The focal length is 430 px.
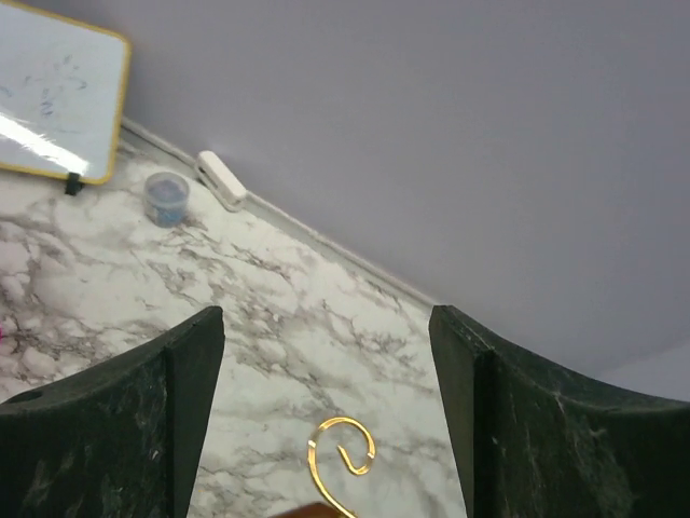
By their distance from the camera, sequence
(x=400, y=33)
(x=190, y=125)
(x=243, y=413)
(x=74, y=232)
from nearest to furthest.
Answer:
(x=400, y=33)
(x=243, y=413)
(x=74, y=232)
(x=190, y=125)

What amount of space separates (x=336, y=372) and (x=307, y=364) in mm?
44

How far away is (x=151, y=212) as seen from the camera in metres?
0.588

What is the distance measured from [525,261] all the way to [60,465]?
0.647 meters

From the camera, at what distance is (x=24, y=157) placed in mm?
545

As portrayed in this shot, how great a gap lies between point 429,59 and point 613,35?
6.95 inches

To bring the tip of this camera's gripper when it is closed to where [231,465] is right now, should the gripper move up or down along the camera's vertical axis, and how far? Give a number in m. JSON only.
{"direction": "down", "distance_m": 0.218}

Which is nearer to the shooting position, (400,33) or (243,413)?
(400,33)

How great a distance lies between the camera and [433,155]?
1.823 feet

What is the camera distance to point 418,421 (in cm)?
61.2

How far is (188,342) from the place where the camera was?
0.368 ft

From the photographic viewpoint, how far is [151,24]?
55.6 cm

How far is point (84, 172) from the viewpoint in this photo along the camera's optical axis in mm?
571

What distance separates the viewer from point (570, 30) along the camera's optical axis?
40.5cm

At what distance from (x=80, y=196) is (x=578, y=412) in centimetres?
67.3

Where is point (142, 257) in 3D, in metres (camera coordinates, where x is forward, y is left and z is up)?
(0.576, 0.279, 0.005)

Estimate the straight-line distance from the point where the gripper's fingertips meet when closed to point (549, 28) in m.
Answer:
0.412

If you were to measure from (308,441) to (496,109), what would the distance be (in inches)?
18.14

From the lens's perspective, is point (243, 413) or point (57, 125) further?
point (57, 125)

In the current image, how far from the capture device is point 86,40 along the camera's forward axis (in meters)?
0.568

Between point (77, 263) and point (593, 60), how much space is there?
635 millimetres

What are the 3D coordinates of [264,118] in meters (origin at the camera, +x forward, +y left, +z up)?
(0.603, 0.117, 0.203)

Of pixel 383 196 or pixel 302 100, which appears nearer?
pixel 302 100

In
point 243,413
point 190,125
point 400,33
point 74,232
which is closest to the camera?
point 400,33

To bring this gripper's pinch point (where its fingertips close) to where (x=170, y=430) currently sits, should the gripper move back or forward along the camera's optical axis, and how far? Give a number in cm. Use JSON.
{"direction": "back", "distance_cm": 4.8}

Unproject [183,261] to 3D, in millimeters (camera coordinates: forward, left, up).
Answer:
(598, 230, -1)

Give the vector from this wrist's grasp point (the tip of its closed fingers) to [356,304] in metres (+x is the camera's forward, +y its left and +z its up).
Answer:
(0.529, -0.021, -0.052)
